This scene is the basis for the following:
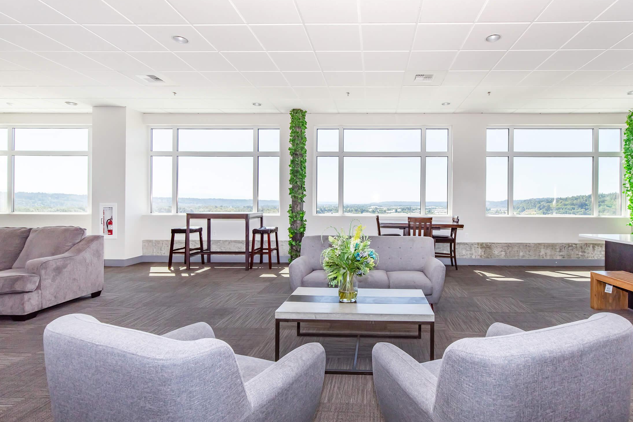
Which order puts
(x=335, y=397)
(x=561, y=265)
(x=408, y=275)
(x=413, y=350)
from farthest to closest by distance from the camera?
(x=561, y=265)
(x=408, y=275)
(x=413, y=350)
(x=335, y=397)

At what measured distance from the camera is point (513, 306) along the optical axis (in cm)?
420

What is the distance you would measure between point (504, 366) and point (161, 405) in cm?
96

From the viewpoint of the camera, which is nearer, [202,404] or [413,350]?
[202,404]

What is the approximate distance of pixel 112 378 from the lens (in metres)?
1.06

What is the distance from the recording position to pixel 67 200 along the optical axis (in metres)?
8.03

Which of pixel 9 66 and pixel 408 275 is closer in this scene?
pixel 408 275

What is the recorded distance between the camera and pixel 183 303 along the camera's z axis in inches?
177

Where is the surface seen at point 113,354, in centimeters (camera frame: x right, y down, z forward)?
(-57, 41, 105)

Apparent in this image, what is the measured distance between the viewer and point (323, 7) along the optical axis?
346cm

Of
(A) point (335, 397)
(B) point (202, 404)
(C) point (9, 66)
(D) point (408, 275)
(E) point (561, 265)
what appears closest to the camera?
(B) point (202, 404)

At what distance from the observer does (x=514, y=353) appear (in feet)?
3.22

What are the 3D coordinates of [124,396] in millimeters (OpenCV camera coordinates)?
(-548, 533, 1061)

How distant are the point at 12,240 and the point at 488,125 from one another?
25.9ft

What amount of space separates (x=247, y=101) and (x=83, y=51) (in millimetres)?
2614

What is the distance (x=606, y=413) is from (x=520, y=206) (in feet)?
23.2

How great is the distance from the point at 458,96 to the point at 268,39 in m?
3.52

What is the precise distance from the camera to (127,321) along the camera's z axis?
12.4 ft

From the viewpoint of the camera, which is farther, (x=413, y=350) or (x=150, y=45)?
(x=150, y=45)

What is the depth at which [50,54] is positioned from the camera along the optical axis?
4684mm

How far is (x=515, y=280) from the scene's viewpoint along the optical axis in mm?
5691

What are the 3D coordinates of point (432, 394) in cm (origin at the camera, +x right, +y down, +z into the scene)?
(40, 64, 124)

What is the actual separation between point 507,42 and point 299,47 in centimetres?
234
